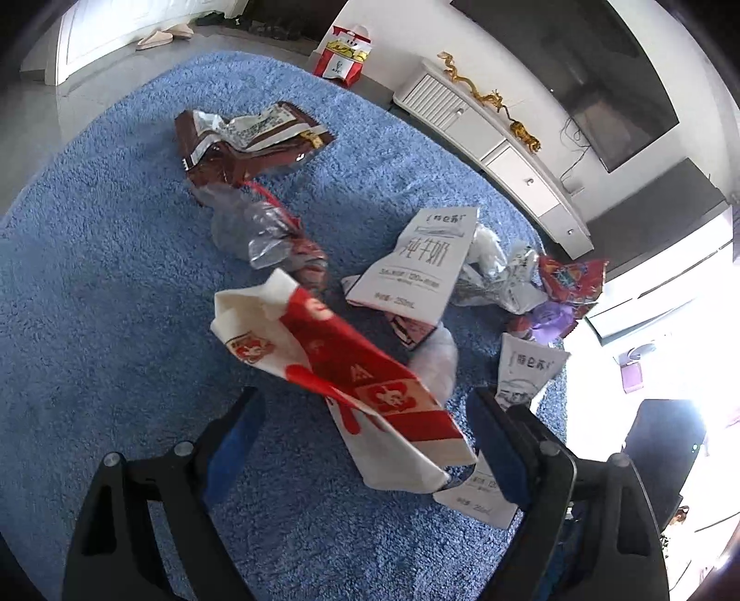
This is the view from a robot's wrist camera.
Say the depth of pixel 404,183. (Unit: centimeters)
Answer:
about 26.8cm
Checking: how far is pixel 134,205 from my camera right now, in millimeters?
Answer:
about 127mm
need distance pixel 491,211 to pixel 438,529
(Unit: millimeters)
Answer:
about 375mm
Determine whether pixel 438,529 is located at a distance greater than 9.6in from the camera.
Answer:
nope
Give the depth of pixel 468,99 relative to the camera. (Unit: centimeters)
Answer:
about 111.2cm
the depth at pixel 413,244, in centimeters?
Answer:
about 18.3cm
